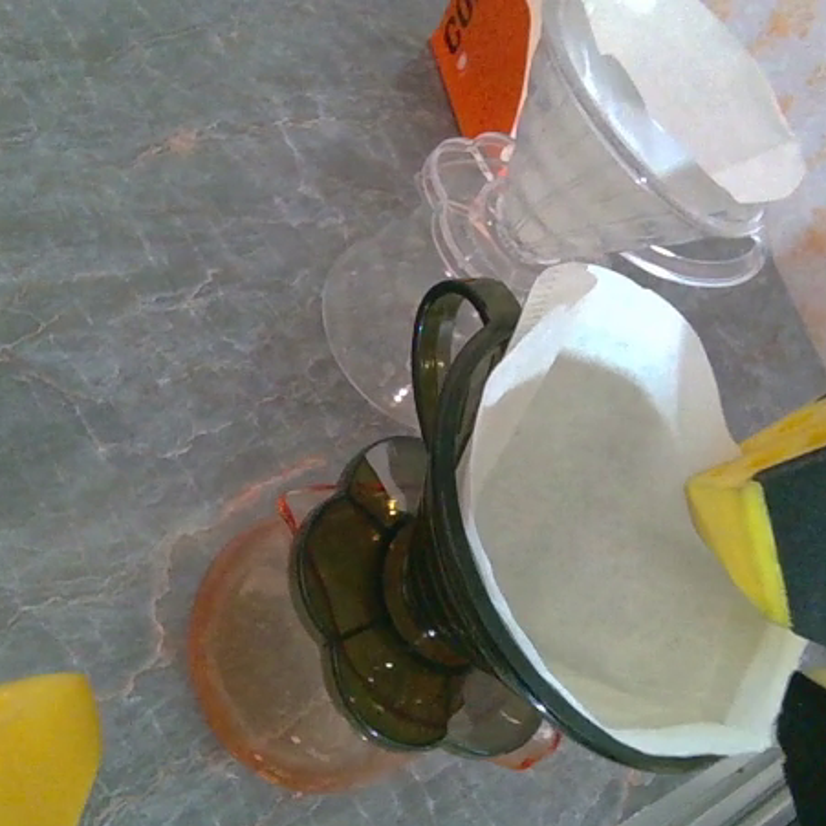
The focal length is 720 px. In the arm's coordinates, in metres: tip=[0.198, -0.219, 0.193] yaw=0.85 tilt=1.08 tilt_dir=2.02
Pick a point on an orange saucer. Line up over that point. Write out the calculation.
Orange saucer: pixel (244, 678)
Spot straight below the gripper: (108, 778)
Gap right in the picture ≈ 0.037 m
Gap up in the picture ≈ 0.034 m
Picture right, in the arm's axes = (cos(yaw), sin(yaw)) = (cos(0.85), sin(0.85)) = (0.660, 0.751)
Picture up, in the arm's axes = (-sin(yaw), cos(yaw)) = (-0.751, 0.660)
Move = gap right × picture right + gap up × picture up = 0.037 × (0.660, 0.751) + 0.034 × (-0.751, 0.660) = (-0.001, 0.050) m
Goal = tip + move = (0.198, -0.219) + (-0.001, 0.050) = (0.197, -0.169) m
Distance to move = √((-0.001)² + 0.050²) = 0.050 m
Lined up before moving (within 0.02 m)? 0.050 ≥ 0.02, so no
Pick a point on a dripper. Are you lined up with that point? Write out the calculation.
Dripper: pixel (400, 586)
Spot straight below the gripper: (108, 778)
Gap right in the picture ≈ 0.049 m
Gap up in the picture ≈ 0.047 m
Picture right, in the arm's axes = (cos(yaw), sin(yaw)) = (cos(0.85), sin(0.85)) = (0.660, 0.751)
Picture up, in the arm's axes = (-sin(yaw), cos(yaw)) = (-0.751, 0.660)
Move = gap right × picture right + gap up × picture up = 0.049 × (0.660, 0.751) + 0.047 × (-0.751, 0.660) = (-0.003, 0.068) m
Goal = tip + move = (0.198, -0.219) + (-0.003, 0.068) = (0.195, -0.151) m
Distance to move = √((-0.003)² + 0.068²) = 0.068 m
Lined up (within 0.02 m)? 0.068 ≥ 0.02, so no
